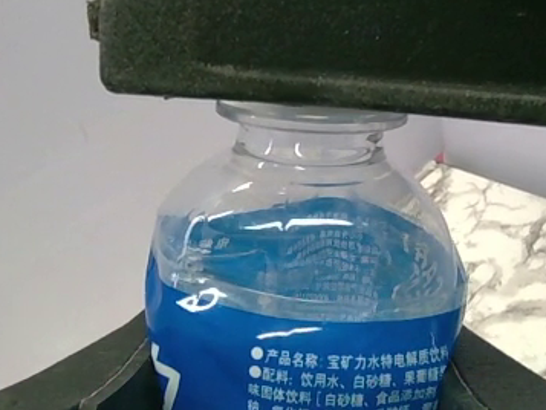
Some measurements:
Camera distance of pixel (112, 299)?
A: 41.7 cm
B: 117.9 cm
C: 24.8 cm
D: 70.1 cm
D: 70.1 cm
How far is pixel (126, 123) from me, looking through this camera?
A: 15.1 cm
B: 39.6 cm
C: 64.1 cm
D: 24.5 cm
C: 64.1 cm
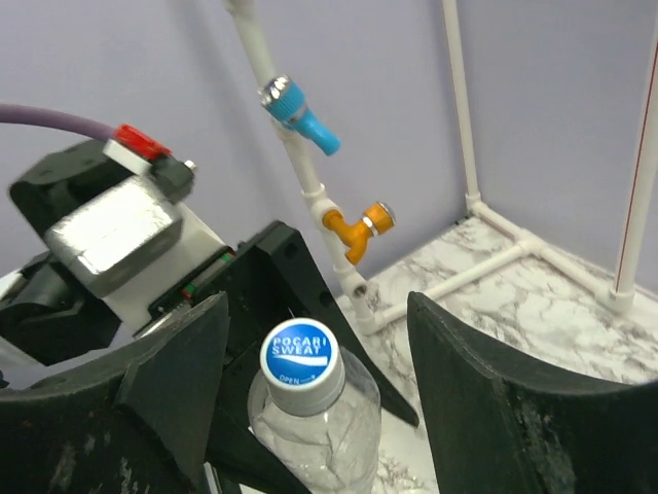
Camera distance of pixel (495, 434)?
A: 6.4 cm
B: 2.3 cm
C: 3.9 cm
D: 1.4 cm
A: 6.4 cm
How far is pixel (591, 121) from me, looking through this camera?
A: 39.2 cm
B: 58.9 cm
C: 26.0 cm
B: 58.9 cm
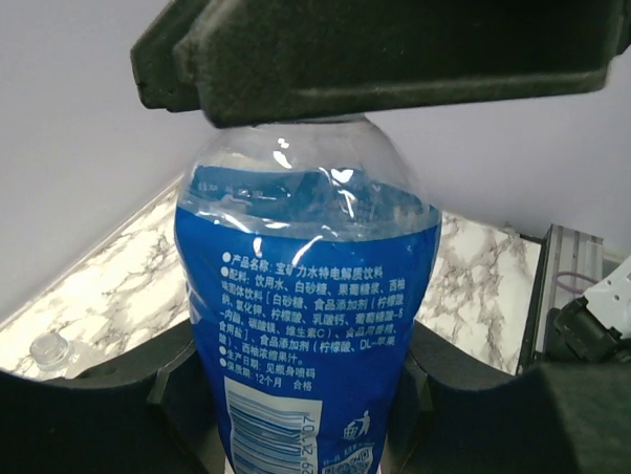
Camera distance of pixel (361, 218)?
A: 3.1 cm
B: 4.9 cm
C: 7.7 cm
C: 7.7 cm
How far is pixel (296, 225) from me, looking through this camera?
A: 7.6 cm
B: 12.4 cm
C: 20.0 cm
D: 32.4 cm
A: 7.6 cm
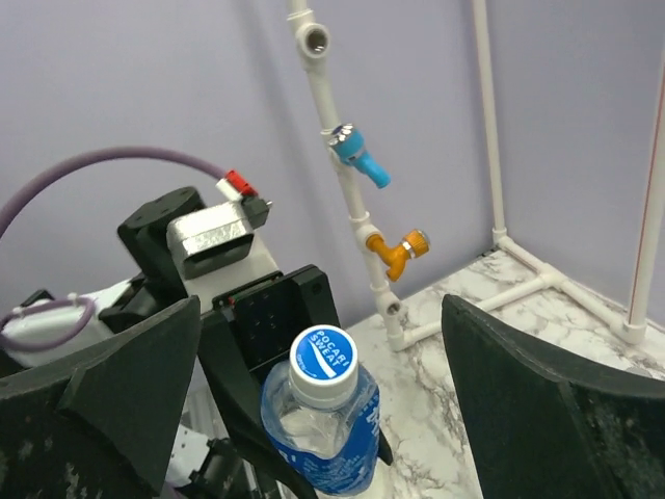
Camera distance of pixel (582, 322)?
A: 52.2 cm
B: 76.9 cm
B: 76.9 cm
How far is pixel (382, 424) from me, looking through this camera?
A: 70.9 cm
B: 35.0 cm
A: 70.9 cm
